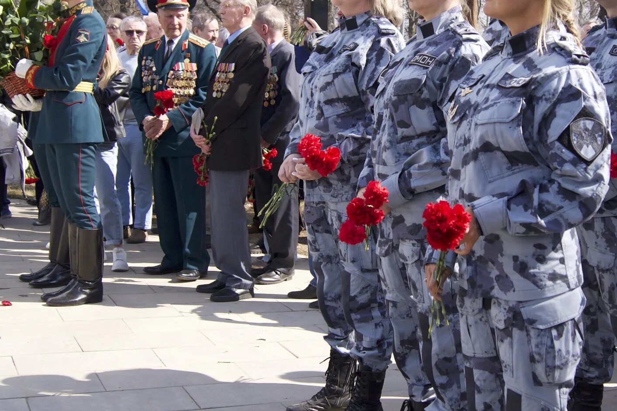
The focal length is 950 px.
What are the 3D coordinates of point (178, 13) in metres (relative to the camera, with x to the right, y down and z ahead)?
(-1.02, -1.52, 7.72)

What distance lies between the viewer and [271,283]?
7851 mm

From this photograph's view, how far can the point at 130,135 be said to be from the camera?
933 centimetres

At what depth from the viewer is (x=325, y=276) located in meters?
4.93

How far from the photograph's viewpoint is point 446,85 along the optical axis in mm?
3661

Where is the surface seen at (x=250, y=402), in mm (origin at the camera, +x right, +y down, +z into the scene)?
(-290, 1011, 5002)

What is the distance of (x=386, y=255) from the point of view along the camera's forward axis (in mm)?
3977

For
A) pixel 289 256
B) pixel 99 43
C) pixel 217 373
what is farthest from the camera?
pixel 289 256

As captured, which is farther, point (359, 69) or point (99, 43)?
point (99, 43)

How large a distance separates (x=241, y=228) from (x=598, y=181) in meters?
4.69

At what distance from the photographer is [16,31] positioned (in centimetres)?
696

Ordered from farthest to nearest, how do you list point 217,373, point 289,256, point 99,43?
point 289,256 → point 99,43 → point 217,373

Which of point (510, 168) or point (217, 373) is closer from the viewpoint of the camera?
point (510, 168)

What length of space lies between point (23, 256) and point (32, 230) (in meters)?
1.33

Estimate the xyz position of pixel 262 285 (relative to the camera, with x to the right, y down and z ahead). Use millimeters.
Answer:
(-361, 640, 7785)

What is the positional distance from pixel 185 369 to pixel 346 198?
1625 mm

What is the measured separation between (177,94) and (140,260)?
1786 mm

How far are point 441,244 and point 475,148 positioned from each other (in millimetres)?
403

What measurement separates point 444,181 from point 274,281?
14.6 feet

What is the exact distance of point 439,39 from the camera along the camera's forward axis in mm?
3727

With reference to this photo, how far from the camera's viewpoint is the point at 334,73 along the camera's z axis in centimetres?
461

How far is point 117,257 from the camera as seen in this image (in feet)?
27.1
